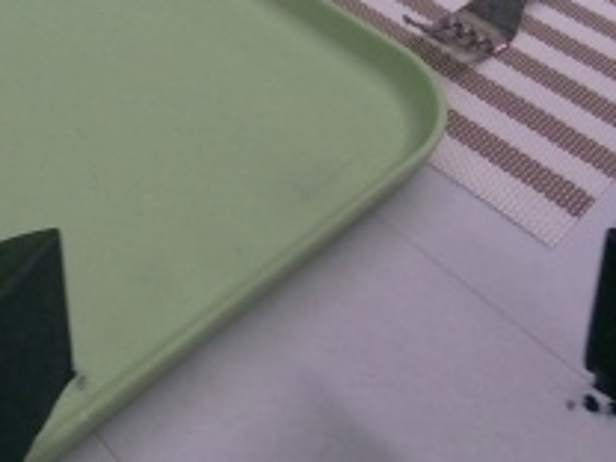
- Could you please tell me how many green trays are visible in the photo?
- There is one green tray.
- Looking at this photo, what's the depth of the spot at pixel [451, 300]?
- 18 cm.
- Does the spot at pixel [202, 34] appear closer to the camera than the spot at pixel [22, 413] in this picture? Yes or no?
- No.
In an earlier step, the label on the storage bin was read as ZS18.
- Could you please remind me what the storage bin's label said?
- The storage bin's label said ZS18.
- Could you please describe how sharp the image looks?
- The image looks somewhat soft and grainy, with limited fine detail.
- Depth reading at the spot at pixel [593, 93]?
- 24 cm.
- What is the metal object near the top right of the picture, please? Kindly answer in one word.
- Fork
